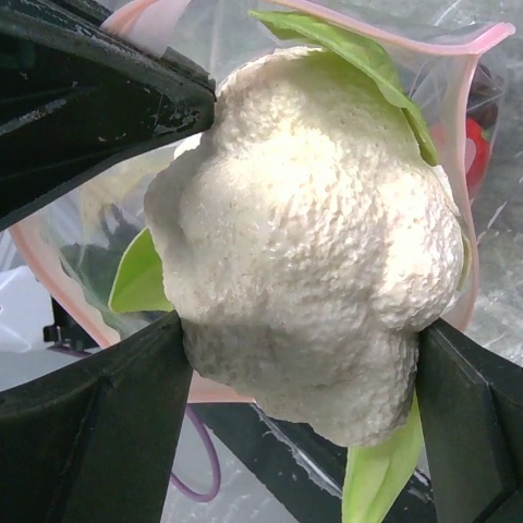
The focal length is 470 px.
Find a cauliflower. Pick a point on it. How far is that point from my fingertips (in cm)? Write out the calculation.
Where the fingertips would meet: at (306, 319), depth ≈ 14.9 cm
Cauliflower: at (312, 240), depth ≈ 11.0 cm
Ahead = object depth - fingertip depth = 11.0 - 14.9 = -3.9 cm
Right of the fingertips ≈ 0.3 cm
Down from the fingertips ≈ -2.3 cm
Straight-line distance = sqrt(ahead^2 + right^2 + down^2) = sqrt((-3.9)^2 + 0.3^2 + (-2.3)^2) = 4.5 cm
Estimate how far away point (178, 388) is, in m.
0.126
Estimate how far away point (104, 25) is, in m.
0.103
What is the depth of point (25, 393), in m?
0.079
